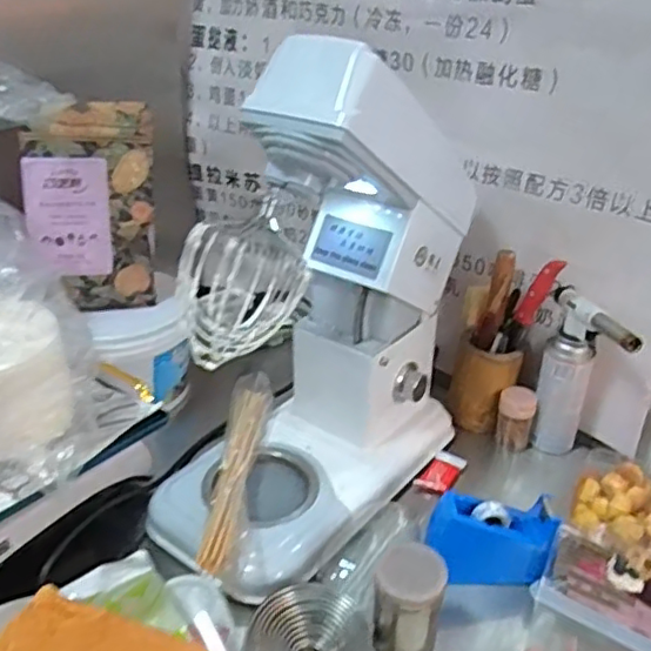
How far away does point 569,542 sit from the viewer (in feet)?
2.705

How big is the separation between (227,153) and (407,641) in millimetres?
828

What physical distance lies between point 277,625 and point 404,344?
1.235ft

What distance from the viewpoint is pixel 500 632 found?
2.606ft

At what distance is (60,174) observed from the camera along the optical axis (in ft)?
2.931

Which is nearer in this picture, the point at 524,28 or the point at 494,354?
the point at 524,28

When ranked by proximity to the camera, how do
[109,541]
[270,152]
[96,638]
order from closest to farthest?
[96,638] < [270,152] < [109,541]

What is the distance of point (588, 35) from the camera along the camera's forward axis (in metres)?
0.804

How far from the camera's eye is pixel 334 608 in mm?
633

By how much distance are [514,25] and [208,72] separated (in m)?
0.509

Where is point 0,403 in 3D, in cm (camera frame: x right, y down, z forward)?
(-31.4, 7.6, 66.4)

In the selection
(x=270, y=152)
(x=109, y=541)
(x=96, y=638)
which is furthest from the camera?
(x=109, y=541)

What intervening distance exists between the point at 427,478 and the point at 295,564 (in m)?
0.234

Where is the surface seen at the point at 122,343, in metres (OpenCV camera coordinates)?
(-0.267, 0.024, 0.905)

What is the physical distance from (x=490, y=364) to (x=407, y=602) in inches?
16.30

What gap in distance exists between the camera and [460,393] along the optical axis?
98.6cm

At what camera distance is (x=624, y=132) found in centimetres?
81.6

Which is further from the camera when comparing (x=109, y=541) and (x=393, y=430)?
(x=393, y=430)

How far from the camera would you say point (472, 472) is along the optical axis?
0.991 m

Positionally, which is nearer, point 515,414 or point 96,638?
point 96,638

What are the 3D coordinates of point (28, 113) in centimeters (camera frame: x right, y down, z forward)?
(-37.1, -26.5, 85.8)

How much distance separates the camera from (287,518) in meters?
0.787

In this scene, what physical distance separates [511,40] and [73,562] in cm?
81.1
